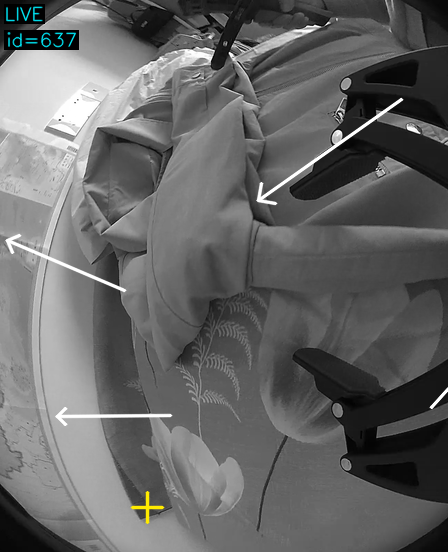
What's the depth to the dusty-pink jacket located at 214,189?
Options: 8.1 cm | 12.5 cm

12.5 cm

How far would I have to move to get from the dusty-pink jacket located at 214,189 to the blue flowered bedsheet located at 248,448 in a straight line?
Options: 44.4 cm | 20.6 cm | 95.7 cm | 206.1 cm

20.6 cm

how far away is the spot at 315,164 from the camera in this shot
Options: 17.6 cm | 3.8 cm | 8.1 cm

8.1 cm

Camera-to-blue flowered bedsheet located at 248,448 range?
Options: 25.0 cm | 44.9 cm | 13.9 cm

13.9 cm

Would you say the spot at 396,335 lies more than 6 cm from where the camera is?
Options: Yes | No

Yes

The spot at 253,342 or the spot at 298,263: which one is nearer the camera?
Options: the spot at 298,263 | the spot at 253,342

the spot at 298,263

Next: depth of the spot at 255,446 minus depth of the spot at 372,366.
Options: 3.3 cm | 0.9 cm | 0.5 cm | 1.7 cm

3.3 cm

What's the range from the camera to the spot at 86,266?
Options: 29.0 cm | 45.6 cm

29.0 cm

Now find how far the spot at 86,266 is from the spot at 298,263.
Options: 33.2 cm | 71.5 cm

33.2 cm

